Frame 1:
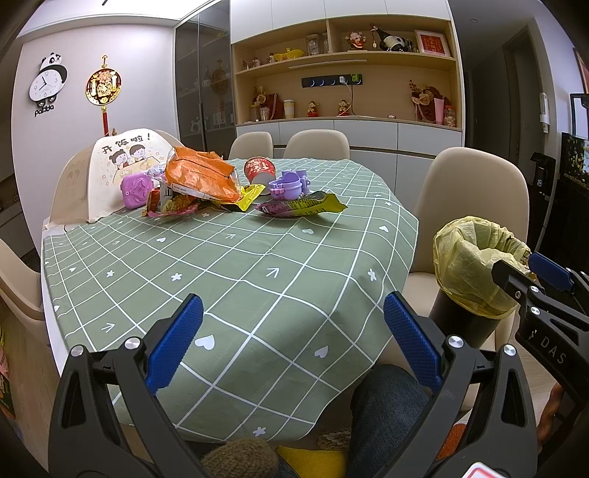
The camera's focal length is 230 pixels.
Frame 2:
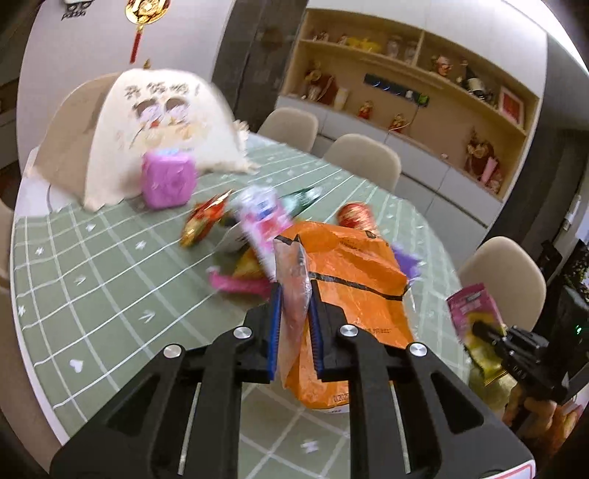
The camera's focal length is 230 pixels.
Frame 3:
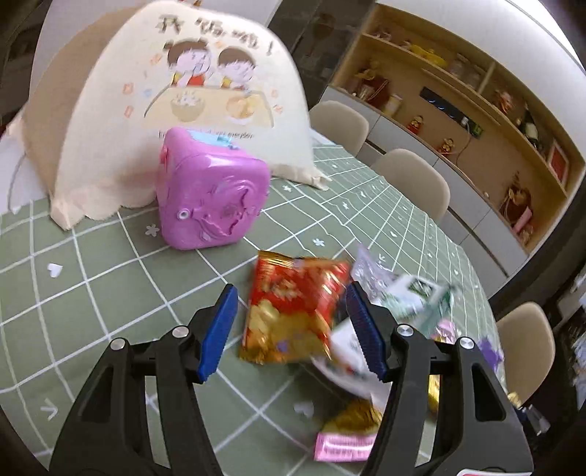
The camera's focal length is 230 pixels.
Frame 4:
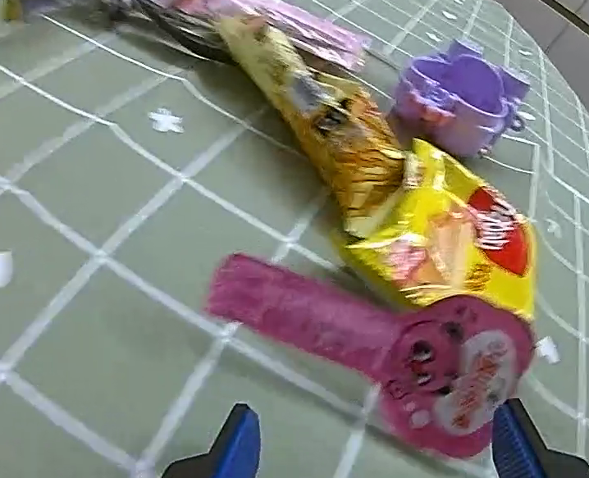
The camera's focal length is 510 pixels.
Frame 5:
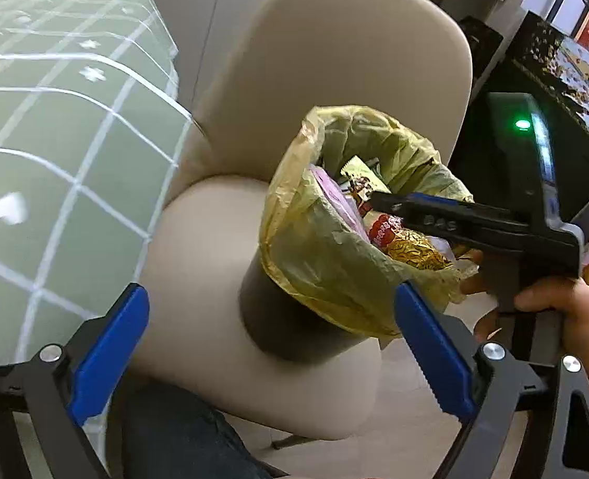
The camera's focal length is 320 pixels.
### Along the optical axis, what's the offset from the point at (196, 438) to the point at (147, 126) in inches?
-5.4 inches

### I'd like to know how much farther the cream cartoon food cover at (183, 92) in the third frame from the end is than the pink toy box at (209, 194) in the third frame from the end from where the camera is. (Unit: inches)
1.7 inches

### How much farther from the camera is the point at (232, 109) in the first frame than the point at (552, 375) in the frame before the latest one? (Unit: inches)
57.6 inches

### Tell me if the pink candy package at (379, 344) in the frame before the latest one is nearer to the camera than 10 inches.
Yes

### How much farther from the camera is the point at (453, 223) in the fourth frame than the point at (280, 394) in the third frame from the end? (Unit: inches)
3.1 inches

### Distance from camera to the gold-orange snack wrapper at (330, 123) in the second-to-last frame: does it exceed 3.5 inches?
Yes

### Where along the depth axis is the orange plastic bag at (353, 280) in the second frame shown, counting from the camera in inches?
6.7 inches

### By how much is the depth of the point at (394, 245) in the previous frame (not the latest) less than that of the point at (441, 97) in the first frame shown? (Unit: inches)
35.8 inches

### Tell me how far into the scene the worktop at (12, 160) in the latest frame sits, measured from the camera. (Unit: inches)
3.6 inches

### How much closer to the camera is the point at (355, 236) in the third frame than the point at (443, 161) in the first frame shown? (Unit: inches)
11.2 inches

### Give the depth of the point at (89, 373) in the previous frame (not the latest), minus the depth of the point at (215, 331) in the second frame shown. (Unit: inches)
-2.6 inches

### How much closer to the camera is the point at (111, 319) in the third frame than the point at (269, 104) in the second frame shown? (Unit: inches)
55.8 inches

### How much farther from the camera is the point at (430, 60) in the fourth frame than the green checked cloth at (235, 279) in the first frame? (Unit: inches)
2.3 inches

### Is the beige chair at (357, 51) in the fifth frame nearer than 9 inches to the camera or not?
No

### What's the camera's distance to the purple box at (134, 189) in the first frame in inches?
17.5 inches

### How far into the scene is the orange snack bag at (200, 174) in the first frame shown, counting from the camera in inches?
14.3 inches

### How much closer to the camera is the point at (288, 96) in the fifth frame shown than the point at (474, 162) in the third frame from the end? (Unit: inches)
21.3 inches

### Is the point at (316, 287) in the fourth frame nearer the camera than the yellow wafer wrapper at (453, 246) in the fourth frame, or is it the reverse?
The point at (316, 287) in the fourth frame

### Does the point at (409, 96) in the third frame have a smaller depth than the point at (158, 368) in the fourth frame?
No

